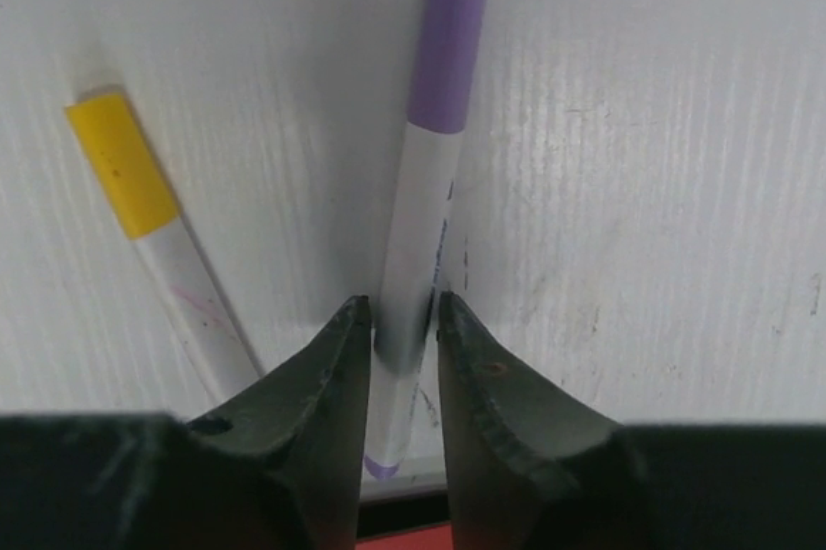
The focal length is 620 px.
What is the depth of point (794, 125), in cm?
13.5
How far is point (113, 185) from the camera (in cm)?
13.2
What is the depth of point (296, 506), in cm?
5.1
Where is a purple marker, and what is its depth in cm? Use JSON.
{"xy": [434, 157], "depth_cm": 13.5}
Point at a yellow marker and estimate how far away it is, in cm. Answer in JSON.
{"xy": [135, 176], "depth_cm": 13.4}
